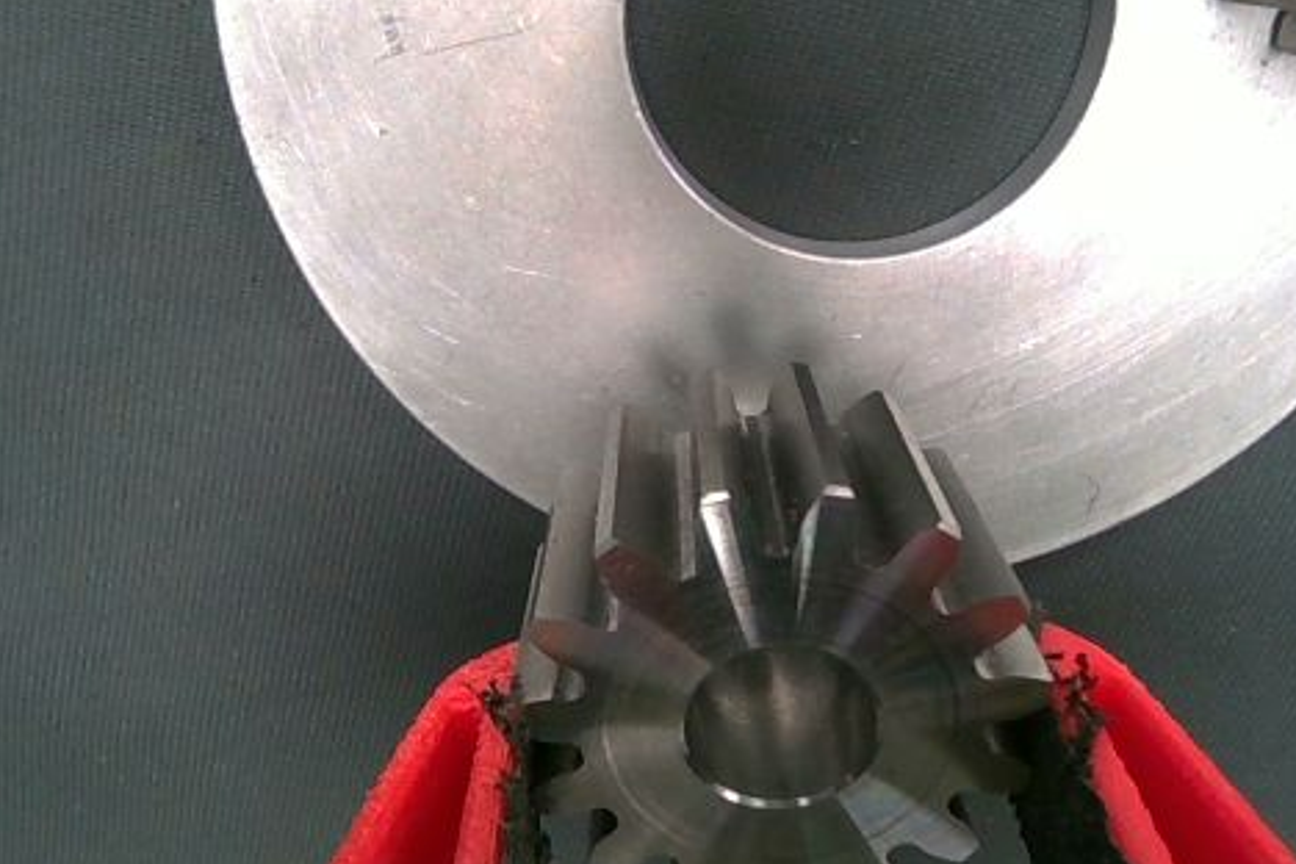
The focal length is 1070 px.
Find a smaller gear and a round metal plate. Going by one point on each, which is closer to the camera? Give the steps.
Smaller gear: pixel (776, 652), depth ≈ 8.1 cm
Round metal plate: pixel (1100, 330), depth ≈ 12.1 cm
Comparison: 8.1 < 12.1
Closer: smaller gear
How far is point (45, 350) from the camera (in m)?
0.133
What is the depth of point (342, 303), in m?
0.121
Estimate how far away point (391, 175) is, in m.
0.115
